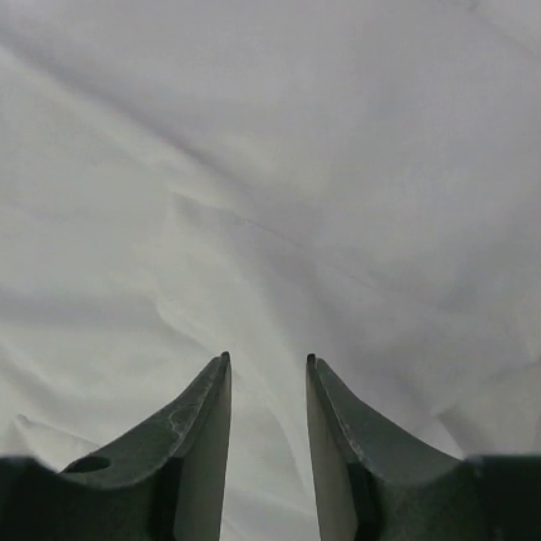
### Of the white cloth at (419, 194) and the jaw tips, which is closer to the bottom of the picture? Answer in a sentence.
The jaw tips are nearer the bottom of the picture than the white cloth at (419, 194).

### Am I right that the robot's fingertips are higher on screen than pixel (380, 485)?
Yes.

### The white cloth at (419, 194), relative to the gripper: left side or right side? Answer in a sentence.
The answer is right.

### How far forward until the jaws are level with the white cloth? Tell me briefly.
About 11.4cm.

